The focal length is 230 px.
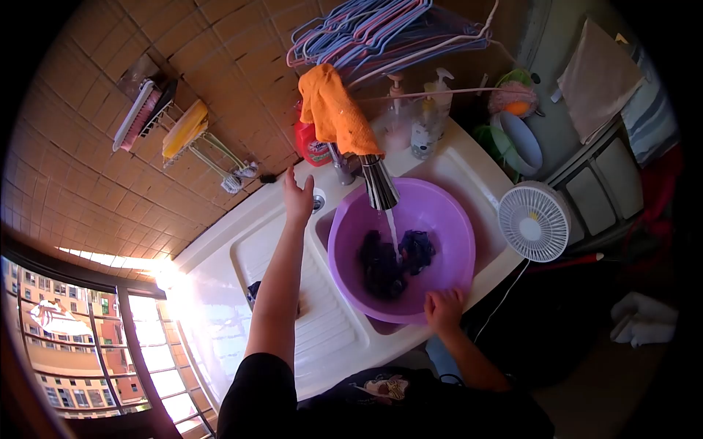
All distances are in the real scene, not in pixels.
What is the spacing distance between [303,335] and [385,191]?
47.0cm

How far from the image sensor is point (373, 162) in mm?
308

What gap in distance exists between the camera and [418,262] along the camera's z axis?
0.707m

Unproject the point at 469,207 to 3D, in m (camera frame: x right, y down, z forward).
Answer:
(0.380, -0.055, 0.627)

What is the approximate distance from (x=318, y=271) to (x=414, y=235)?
0.323 metres

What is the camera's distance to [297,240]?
18.04 inches

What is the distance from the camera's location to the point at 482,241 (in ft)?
2.040

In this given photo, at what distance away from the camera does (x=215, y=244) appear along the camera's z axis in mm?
670

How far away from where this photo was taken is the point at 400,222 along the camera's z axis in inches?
30.27

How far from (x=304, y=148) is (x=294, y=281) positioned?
1.116 ft

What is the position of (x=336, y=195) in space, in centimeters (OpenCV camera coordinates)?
(-3.1, -9.0, 66.6)

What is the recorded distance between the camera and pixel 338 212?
0.631m

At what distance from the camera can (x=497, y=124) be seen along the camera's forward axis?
60.4cm

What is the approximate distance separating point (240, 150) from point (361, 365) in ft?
2.105

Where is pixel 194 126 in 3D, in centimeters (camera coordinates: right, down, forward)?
(-27.6, -17.9, 31.0)

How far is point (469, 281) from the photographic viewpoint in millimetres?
537

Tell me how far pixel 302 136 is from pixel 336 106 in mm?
302

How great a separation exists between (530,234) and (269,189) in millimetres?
748
